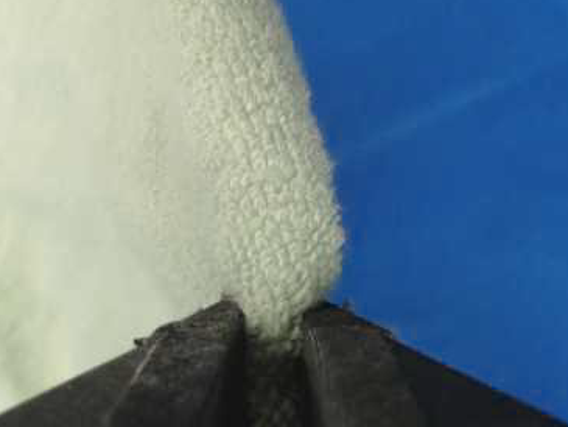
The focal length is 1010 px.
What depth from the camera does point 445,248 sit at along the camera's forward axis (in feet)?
1.422

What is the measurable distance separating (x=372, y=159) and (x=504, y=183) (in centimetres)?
5.9

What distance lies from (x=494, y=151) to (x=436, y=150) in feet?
0.083

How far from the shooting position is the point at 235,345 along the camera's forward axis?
13.4 centimetres

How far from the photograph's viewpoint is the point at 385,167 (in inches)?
17.53

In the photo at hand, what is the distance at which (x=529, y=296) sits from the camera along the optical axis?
16.75 inches

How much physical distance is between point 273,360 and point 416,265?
11.63 inches

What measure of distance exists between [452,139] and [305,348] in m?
0.329

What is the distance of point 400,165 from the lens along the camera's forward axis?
44.6cm

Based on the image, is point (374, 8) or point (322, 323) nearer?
point (322, 323)

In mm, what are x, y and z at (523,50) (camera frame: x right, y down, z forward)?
(108, -73, 463)

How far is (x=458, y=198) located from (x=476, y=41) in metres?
0.076

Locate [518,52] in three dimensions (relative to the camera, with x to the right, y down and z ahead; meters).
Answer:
(0.106, -0.073, 0.463)

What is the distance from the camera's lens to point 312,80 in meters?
0.454

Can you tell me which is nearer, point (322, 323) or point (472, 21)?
point (322, 323)

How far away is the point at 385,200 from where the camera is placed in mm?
440

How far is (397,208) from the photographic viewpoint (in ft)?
1.442

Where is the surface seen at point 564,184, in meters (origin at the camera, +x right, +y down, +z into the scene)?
(0.122, -0.012, 0.442)

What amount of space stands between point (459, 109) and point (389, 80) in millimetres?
34

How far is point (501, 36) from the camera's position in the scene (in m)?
0.465
